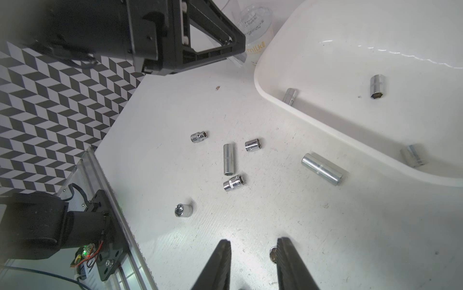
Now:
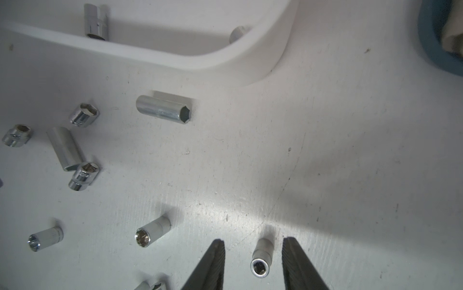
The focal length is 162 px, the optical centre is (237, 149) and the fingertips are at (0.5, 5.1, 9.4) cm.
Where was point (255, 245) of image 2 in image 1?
out of view
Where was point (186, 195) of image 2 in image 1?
[312, 238]
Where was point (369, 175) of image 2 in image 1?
out of view
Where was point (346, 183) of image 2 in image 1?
out of view
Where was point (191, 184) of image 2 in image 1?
[321, 233]
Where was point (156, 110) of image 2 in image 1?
[316, 168]
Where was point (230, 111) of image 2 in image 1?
[380, 195]
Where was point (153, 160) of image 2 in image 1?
[292, 198]
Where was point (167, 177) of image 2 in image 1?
[299, 216]
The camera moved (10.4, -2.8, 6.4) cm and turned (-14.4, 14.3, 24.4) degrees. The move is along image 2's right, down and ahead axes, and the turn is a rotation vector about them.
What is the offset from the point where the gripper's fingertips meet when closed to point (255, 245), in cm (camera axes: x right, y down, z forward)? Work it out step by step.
Match in image 1: out of view, so can't triangulate
Depth by eye ≈ 13.6 cm
Right of the camera ≈ 1.5 cm
Down from the camera ≈ 7.5 cm
Offset = (right, down, depth) - fingertips = (1.5, 7.5, 13.6) - (0.5, 5.1, 9.4) = (1.0, 2.4, 4.2) cm
Would closing now pinch that exact spot? no
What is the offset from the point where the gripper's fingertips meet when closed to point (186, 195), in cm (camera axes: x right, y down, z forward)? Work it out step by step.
Match in image 1: (312, 238)
Lens distortion: small
Corrected for the turn = (312, 238) rotated by (14.4, -14.3, -24.4) degrees = (281, 162)
Parallax in x = 281 - 186 = 95 px
Pixels from centre = 281 - 237 = 44 px
Depth = (focal length · move right - pixels from centre · move ahead) / parallax = (162 · 10.4 - 44 · 6.4) / 95 = (1684.8 - 281.6) / 95 = 1403.2 / 95 = 14.8 cm
Right of the camera ≈ -4.7 cm
Down from the camera ≈ 3.9 cm
Offset = (right, down, depth) - fingertips = (-4.7, 3.9, 14.8) - (0.5, 5.1, 9.4) = (-5.2, -1.2, 5.4) cm
Would closing now pinch that exact spot? no
